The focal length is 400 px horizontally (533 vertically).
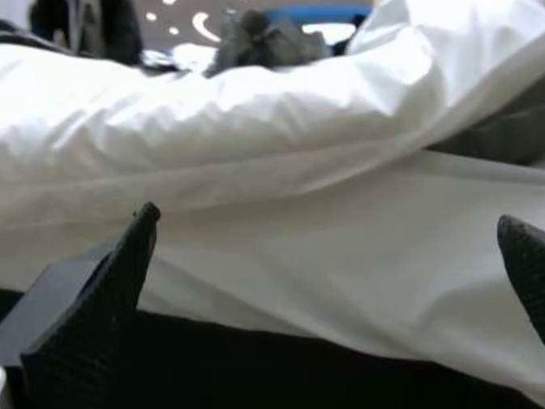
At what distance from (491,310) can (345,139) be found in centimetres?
24.5

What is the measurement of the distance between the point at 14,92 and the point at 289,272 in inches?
14.15

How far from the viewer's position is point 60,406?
0.265ft

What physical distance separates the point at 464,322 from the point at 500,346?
5.4 centimetres

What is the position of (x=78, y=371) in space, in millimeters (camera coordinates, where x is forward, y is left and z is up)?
(86, 42, -27)

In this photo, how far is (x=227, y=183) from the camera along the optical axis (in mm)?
459

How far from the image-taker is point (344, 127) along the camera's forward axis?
0.456 meters

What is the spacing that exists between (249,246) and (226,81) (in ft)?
0.493

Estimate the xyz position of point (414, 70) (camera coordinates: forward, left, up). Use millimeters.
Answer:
(484, -176, 125)

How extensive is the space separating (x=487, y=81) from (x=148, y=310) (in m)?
0.486

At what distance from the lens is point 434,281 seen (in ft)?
1.550

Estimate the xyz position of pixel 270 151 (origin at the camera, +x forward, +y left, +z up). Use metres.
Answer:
(0.453, 0.002, 0.045)

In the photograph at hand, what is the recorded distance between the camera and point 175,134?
45.0cm

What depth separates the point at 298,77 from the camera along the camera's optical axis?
484 mm

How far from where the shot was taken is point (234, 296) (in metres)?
0.484

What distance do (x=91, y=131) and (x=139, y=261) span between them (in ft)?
1.262

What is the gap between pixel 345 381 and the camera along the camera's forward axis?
522mm

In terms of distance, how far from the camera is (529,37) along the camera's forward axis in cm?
48.6
